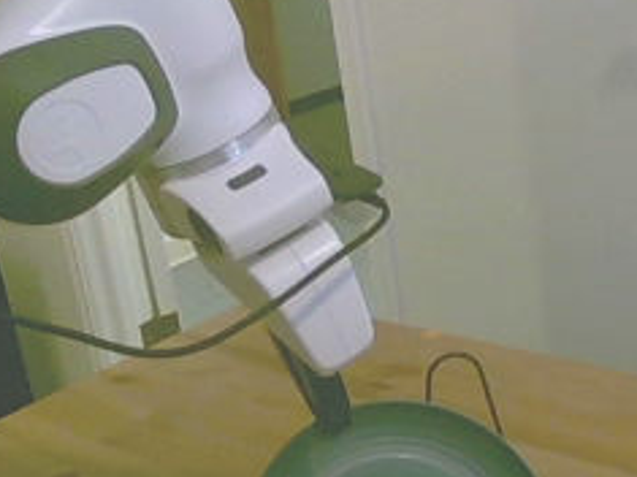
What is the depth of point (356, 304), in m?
0.558
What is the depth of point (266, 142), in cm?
57.6
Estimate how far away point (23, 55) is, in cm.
48.1
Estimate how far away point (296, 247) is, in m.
0.546
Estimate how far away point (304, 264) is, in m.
0.544
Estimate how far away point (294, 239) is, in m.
0.549
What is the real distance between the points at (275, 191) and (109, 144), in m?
0.088
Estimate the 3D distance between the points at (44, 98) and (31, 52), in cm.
2.4
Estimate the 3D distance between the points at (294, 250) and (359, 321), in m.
0.053
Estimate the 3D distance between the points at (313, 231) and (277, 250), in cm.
2.1
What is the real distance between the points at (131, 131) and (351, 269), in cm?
13.3
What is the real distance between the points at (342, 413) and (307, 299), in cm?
16.1
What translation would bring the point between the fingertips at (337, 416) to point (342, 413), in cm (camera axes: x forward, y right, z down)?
-0.9, 0.4, -0.4
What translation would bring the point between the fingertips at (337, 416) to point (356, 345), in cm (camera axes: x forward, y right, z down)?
-12.5, 2.0, -6.6
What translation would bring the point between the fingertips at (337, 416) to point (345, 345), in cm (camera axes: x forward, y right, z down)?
-12.9, 1.4, -6.7
